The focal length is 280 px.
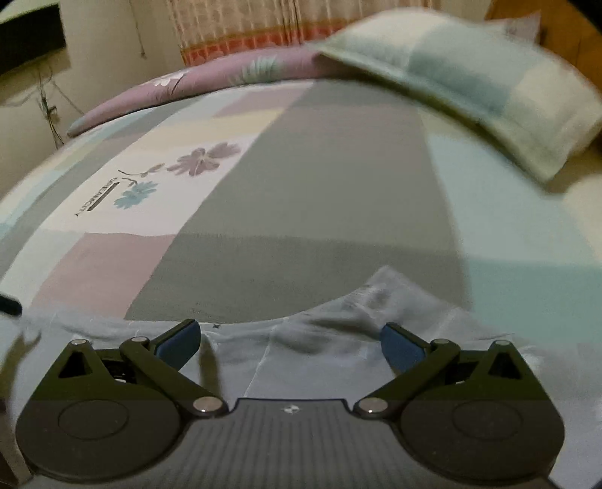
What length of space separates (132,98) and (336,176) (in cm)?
106.1

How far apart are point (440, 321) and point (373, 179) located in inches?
6.75

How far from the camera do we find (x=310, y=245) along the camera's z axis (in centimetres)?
20.7

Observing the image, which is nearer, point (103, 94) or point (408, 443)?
point (408, 443)

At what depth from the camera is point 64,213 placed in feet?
1.113

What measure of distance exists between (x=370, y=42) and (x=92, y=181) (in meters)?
0.655

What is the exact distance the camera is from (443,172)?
0.854 feet

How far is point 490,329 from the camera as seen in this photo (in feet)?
0.398

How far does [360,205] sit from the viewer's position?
23.4 centimetres

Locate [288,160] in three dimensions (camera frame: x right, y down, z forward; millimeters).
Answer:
(-7, -116, 314)

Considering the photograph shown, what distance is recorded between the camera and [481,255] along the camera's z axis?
0.573 ft

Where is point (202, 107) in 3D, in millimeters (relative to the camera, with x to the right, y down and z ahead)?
(-240, -397, 626)

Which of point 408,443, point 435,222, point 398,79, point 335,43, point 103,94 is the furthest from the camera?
point 103,94

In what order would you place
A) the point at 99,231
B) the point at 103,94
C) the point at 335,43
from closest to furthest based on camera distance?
the point at 99,231
the point at 335,43
the point at 103,94

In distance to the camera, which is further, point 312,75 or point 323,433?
point 312,75

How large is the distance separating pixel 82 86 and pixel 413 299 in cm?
243.0

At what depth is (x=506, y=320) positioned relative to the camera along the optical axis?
13.3cm

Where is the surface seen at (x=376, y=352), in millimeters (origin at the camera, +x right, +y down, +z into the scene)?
(42, 48, 135)

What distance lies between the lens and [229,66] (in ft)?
2.370

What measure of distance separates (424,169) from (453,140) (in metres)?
0.116

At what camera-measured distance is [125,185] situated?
13.99 inches

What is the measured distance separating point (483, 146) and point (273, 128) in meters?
0.316

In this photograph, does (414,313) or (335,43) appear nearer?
(414,313)
